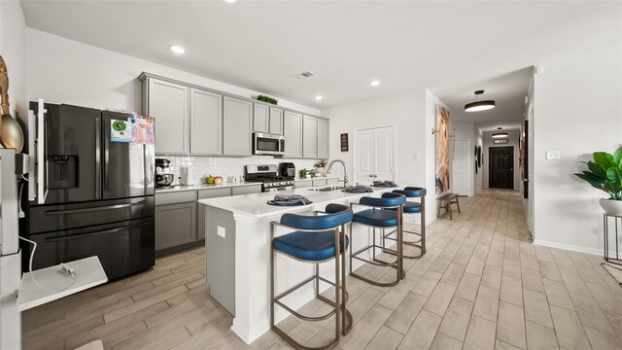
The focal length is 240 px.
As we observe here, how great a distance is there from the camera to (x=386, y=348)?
158 centimetres

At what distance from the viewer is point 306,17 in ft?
8.00

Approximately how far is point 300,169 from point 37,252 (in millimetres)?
4387

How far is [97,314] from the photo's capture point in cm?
196

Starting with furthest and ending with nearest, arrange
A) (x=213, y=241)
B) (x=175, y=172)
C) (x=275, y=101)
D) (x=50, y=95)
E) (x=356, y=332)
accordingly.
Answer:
(x=275, y=101), (x=175, y=172), (x=50, y=95), (x=213, y=241), (x=356, y=332)

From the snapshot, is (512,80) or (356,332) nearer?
(356,332)

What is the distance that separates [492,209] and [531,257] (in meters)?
3.55

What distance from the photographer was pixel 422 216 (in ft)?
9.99

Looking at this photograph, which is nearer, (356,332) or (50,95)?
(356,332)

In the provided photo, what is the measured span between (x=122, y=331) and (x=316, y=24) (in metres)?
3.22

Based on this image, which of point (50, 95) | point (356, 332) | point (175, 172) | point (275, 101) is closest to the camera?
point (356, 332)

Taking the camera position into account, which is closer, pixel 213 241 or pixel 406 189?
pixel 213 241

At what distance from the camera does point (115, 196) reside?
2508mm

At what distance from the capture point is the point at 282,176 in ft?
16.9

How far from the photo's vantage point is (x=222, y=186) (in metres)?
3.63

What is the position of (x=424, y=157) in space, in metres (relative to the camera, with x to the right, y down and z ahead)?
(2.18, -0.33, 4.59)

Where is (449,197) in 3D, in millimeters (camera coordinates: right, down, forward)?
(3121, 515, 5379)

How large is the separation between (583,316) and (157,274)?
395 cm

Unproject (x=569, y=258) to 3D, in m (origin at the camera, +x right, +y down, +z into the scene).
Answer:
(3.31, 1.07, 3.07)

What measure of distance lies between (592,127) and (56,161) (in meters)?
6.26

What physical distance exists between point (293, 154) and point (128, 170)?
3130 mm

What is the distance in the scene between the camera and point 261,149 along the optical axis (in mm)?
4555

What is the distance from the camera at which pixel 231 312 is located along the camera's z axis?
191cm
